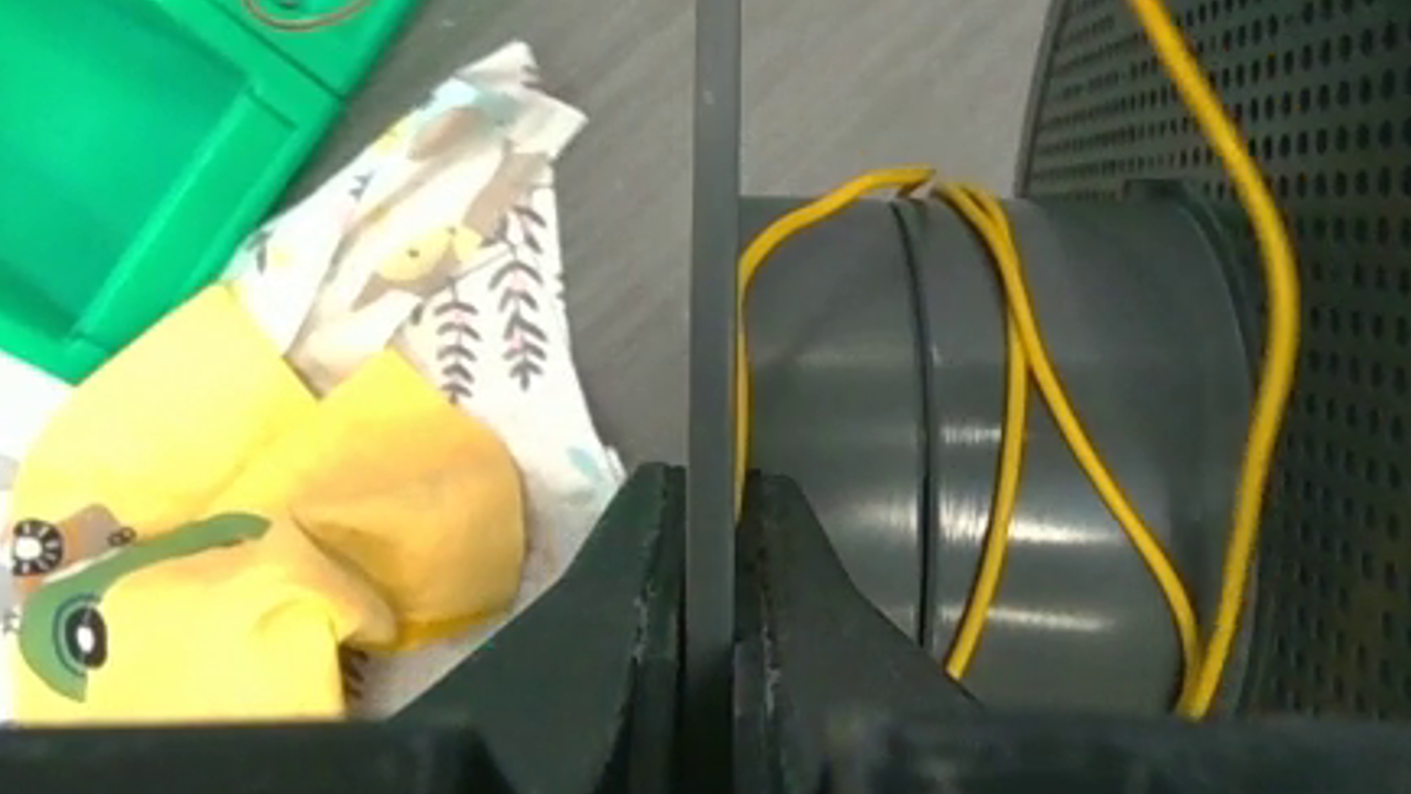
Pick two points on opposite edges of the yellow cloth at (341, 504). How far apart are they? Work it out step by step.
Physical span ~ 15.0 cm
Edge pixels: (14, 504), (518, 504)
Span in the image = 518 - 14 = 504 px
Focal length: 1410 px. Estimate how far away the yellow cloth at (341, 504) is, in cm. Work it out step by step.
Distance from the camera = focal length * physical span / span in the image = 1410 * 15.0 / 504 = 42.0 cm
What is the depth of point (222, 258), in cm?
44.5
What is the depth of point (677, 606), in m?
0.102
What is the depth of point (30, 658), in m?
0.396
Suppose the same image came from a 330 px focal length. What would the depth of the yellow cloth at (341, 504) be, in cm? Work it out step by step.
Distance from the camera = focal length * physical span / span in the image = 330 * 15.0 / 504 = 9.8 cm
